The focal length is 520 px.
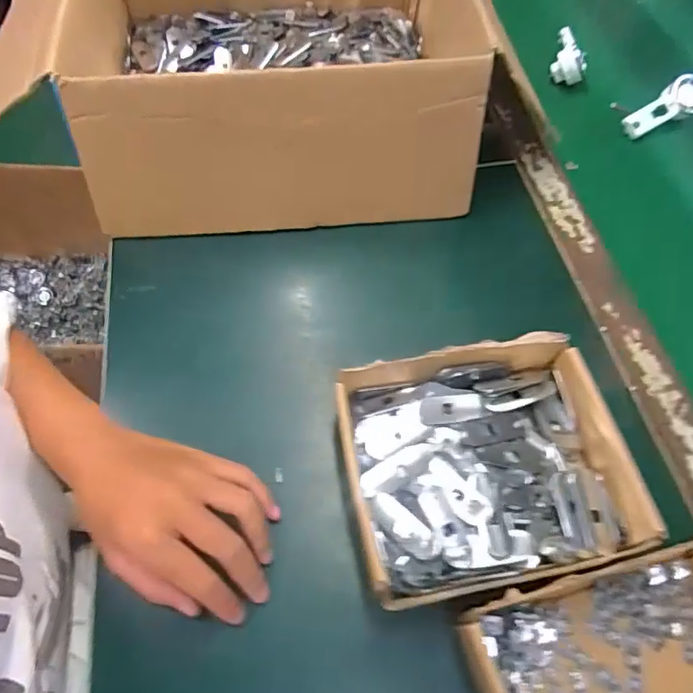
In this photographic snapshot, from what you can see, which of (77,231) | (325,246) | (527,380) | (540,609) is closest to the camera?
(540,609)

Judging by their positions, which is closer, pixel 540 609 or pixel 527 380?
pixel 540 609

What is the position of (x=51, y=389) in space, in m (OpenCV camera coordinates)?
(-0.205, 0.029, 0.346)

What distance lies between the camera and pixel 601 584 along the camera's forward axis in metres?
0.340

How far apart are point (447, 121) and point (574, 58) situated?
0.265 metres

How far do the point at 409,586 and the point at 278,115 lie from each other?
0.347m

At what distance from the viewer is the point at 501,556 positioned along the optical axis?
32.8 cm

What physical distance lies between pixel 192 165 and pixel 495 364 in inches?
11.11

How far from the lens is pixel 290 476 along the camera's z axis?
364 millimetres

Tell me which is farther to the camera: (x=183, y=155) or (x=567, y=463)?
(x=183, y=155)

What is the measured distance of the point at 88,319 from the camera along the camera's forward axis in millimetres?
1173

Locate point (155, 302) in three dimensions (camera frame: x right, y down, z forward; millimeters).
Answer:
(-164, -38, 430)

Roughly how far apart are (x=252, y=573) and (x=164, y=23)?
586mm

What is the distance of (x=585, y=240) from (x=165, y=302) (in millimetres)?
378

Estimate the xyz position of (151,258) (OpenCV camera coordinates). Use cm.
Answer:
(-17.6, -7.9, 45.0)

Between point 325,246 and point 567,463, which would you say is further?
point 325,246

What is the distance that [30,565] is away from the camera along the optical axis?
312 millimetres

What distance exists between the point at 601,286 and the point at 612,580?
236mm

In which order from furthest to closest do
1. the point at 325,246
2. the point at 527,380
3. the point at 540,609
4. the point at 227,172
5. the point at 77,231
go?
the point at 77,231 → the point at 325,246 → the point at 227,172 → the point at 527,380 → the point at 540,609

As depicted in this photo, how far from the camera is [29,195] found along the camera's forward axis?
1.009 m

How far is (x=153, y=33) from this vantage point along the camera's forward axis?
55.7cm

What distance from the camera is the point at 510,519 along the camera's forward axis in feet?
1.109

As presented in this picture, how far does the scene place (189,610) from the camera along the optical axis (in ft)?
1.013
